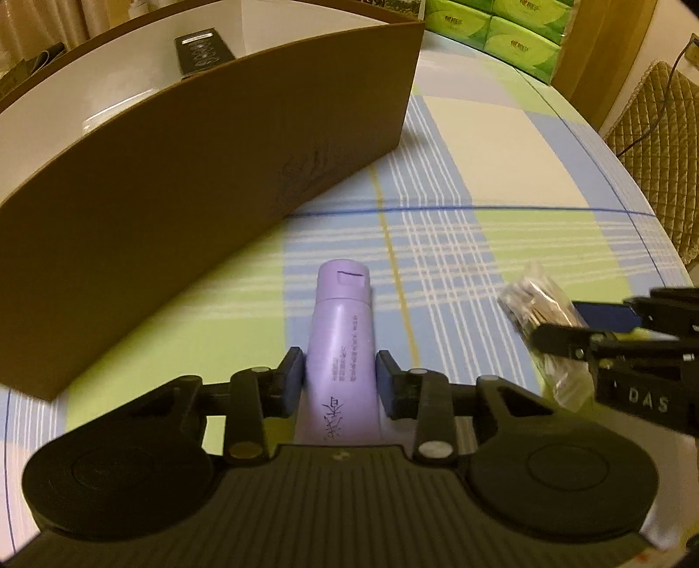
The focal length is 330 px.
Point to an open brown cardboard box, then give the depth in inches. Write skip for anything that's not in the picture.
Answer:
(218, 175), 5.6 inches
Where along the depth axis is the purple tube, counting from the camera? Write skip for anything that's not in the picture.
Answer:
It's about 5.7 inches away.
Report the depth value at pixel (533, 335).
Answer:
It's about 6.4 inches away.
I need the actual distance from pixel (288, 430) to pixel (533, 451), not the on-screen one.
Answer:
About 4.6 inches.
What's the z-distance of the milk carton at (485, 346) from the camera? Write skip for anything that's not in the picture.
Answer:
skip
